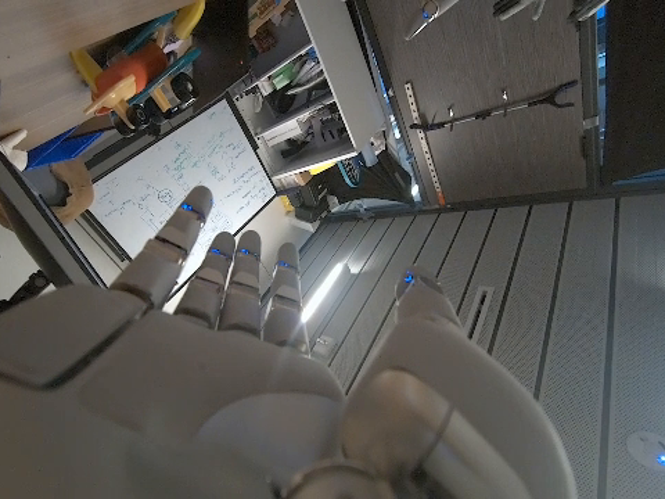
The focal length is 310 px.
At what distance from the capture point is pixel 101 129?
1.322m

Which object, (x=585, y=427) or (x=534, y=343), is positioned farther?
(x=534, y=343)

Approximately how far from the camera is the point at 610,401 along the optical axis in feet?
3.615

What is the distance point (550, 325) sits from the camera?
1.365m

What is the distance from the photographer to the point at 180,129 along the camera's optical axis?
5.913 feet

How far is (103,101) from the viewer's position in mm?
520

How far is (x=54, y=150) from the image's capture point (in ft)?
4.007

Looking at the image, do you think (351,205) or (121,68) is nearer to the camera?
(121,68)

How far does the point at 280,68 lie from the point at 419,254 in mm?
1365

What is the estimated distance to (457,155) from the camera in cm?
196.9

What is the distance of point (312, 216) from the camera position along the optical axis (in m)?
2.500

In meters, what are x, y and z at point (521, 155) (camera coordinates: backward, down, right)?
(-1.787, -0.465, 1.011)

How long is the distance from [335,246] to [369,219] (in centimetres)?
35.3

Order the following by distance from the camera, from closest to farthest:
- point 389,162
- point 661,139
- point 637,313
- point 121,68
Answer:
point 121,68 → point 637,313 → point 661,139 → point 389,162

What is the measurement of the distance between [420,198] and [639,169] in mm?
1066

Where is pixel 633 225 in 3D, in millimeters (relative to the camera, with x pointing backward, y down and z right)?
(-1532, -98, 1347)

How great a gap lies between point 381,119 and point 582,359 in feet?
4.894

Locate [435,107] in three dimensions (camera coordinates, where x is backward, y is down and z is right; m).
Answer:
(-1.863, -0.757, 0.585)

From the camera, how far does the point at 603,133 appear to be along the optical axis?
5.128 feet

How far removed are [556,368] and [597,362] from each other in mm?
124

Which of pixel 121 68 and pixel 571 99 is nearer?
pixel 121 68

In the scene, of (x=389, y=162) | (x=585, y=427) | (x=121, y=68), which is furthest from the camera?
(x=389, y=162)

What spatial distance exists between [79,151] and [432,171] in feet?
6.592
